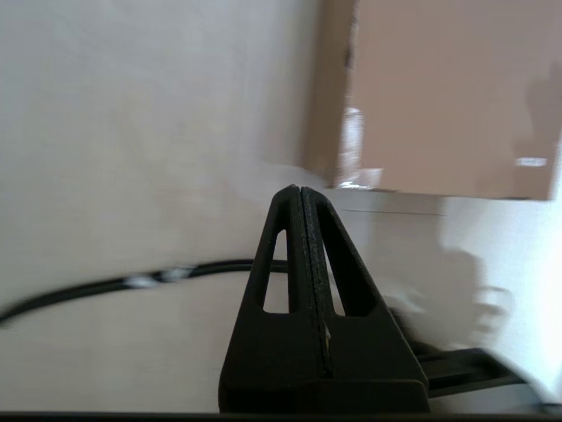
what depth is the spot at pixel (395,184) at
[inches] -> 19.9 in.
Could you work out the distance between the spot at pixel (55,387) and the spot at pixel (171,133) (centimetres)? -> approx 46.4 cm
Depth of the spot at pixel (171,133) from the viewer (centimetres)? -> Somewhere near 53.6 cm.
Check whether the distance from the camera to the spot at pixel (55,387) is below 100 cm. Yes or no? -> yes
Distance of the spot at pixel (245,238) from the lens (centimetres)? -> I'd estimate 60.0 cm.
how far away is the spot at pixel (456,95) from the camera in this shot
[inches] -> 20.1 in from the camera.
